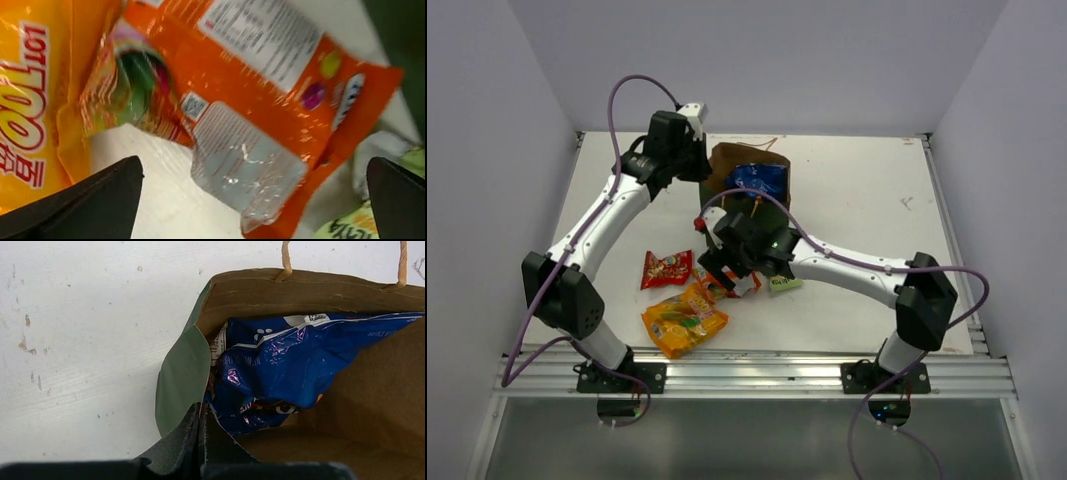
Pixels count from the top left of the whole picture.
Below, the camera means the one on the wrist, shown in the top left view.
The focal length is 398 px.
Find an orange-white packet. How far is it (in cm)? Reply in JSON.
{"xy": [260, 63], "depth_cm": 21.3}
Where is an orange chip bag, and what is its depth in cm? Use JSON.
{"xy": [19, 103], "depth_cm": 17.9}
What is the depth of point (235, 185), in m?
0.211
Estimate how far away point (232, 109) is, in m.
0.209
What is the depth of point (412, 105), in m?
0.253
